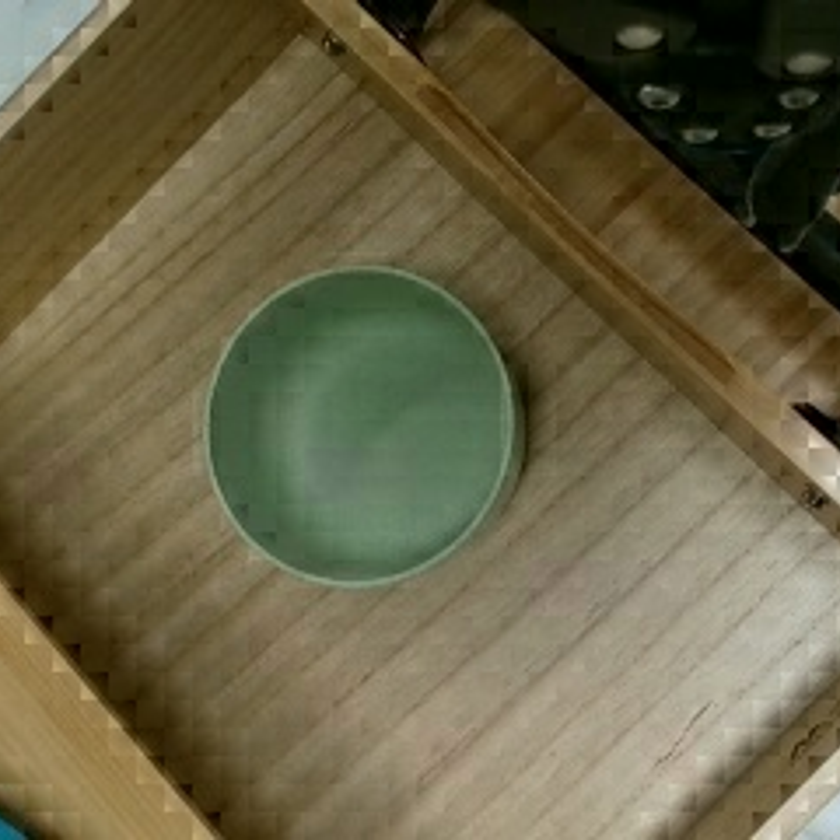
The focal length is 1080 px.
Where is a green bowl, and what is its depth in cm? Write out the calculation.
Location: (362, 421)
Opposite edges: (250, 316), (468, 534)
Span in the image = sqrt((468 - 250)**2 + (534 - 316)**2) = 308 px
Actual span ~ 11.2 cm
Distance from the camera = focal length * actual span / span in the image = 1080 * 11.2 / 308 = 39.3 cm
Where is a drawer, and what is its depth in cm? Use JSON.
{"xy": [642, 698], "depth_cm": 39.8}
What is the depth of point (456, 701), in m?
0.407
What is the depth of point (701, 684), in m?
0.396
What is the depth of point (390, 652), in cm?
41.2
